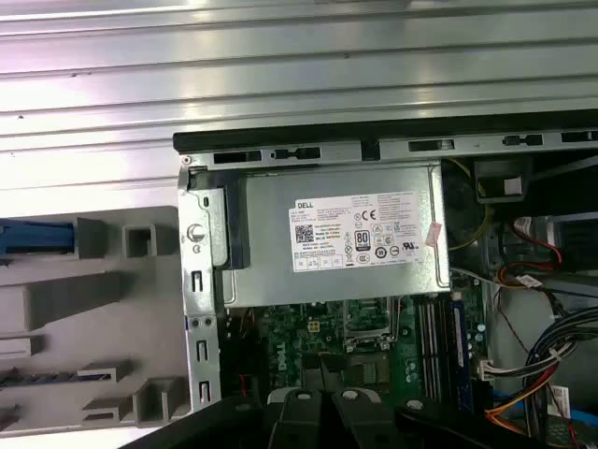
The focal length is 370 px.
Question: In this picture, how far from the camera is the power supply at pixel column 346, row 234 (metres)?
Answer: 0.220 metres

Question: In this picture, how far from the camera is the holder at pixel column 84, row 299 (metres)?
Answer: 0.301 metres

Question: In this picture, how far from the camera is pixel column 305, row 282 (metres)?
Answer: 0.219 metres

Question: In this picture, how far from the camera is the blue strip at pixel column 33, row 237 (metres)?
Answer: 0.279 metres

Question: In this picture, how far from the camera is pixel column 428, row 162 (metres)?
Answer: 0.222 metres

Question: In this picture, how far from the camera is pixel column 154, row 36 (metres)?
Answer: 0.384 metres

